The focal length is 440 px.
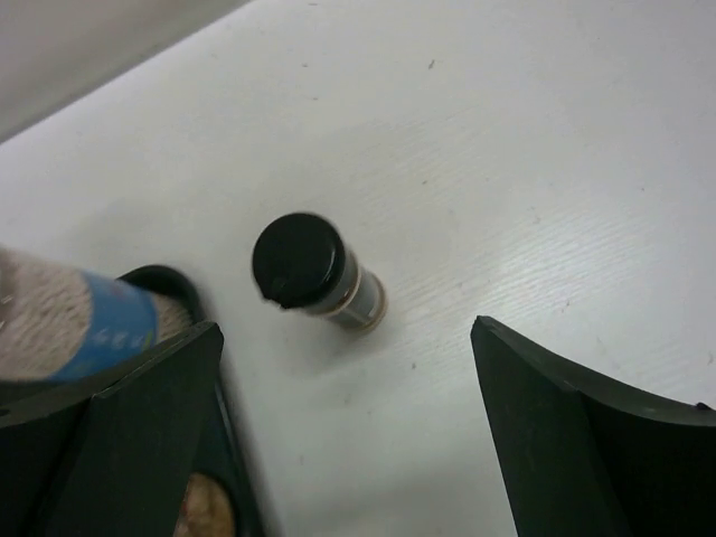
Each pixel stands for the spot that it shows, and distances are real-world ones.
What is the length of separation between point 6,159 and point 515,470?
472mm

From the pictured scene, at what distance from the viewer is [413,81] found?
0.310 metres

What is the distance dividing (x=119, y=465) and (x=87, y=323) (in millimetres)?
151

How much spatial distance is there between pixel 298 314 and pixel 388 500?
0.123 m

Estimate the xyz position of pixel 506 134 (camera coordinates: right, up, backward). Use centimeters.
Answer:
(9.5, 8.9, -28.4)

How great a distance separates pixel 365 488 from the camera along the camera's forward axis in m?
0.252

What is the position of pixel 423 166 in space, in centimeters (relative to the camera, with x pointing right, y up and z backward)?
(4.2, 7.1, -29.2)

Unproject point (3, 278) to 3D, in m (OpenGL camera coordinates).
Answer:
(-0.144, -0.002, -0.175)

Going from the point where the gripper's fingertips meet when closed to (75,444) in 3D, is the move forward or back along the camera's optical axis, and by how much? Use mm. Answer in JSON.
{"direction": "back", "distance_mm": 75}

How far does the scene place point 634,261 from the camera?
248mm

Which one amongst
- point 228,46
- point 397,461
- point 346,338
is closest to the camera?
point 397,461

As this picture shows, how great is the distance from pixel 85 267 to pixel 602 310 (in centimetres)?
36.0

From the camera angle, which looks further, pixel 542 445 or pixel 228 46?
pixel 228 46

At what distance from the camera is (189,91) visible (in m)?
0.356

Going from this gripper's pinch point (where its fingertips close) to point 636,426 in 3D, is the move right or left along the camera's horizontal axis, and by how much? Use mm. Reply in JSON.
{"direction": "right", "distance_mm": 43}

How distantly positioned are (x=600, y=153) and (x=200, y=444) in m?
0.309

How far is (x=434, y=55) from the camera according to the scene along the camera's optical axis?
31.2 cm

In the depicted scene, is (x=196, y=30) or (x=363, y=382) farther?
(x=196, y=30)

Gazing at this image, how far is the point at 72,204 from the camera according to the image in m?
0.355

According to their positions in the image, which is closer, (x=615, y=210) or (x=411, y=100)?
(x=615, y=210)

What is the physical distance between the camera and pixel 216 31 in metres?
0.365

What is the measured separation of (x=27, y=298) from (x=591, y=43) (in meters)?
0.350

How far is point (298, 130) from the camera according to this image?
322 millimetres

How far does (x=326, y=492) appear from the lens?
0.840 feet

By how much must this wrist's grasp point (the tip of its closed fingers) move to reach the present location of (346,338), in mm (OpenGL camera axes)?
(-4, -22, -126)

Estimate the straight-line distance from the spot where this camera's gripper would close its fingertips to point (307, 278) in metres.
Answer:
0.037

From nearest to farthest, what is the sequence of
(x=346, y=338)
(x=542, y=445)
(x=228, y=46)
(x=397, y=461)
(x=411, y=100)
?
1. (x=542, y=445)
2. (x=397, y=461)
3. (x=346, y=338)
4. (x=411, y=100)
5. (x=228, y=46)
